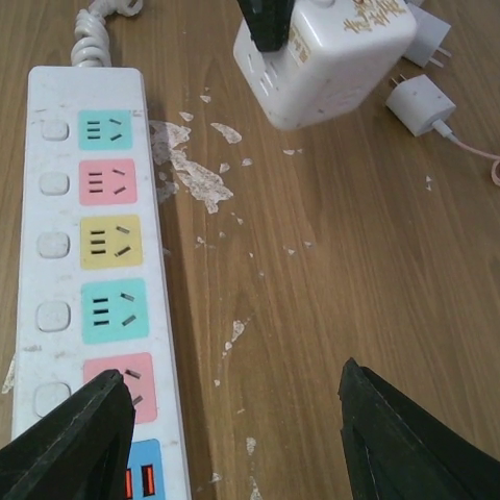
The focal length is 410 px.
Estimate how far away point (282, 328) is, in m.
0.263
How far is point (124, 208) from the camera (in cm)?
24.6
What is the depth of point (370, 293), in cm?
28.6
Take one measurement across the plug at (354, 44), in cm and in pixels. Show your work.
Physical span ~ 7.8 cm
Endpoints: (248, 83), (416, 22)
Span in the image = sqrt((416 - 248)**2 + (83 - 22)**2) = 179 px
